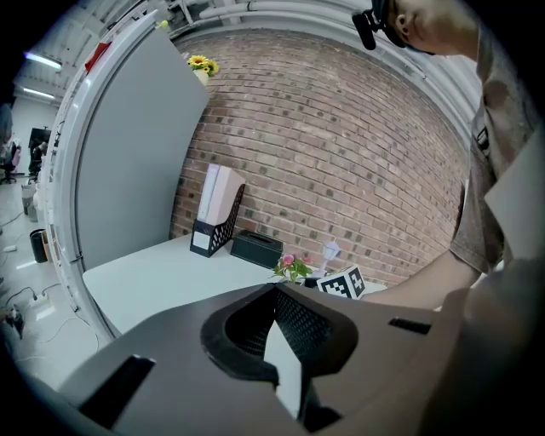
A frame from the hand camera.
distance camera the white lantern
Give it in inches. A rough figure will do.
Approx. 20 in

